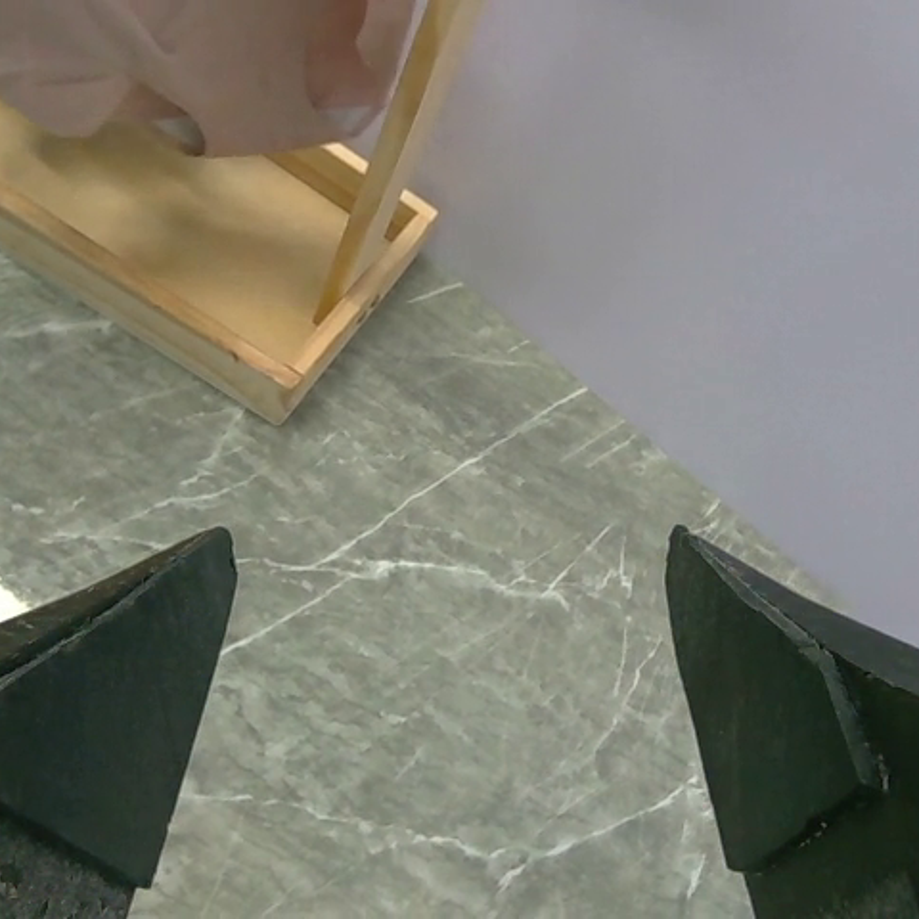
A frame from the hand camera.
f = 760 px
Is the garment at 251,75 less than 90 centimeters from the gripper's fingertips?
(A) Yes
(B) No
=> A
